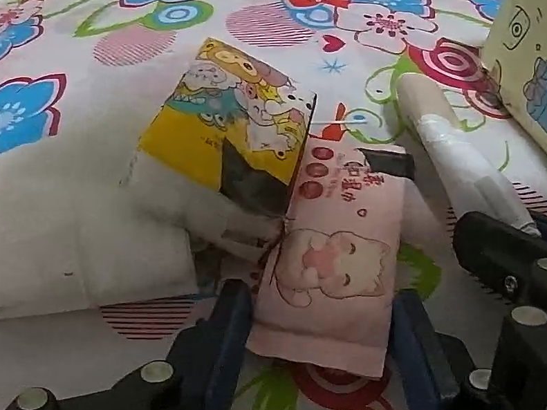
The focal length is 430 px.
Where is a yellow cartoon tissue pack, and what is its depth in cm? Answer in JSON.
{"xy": [218, 155], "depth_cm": 11.9}
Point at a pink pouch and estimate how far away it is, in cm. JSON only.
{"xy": [326, 289], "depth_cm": 12.3}
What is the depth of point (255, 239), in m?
0.124
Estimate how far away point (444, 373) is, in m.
0.077
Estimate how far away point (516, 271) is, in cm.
9.8
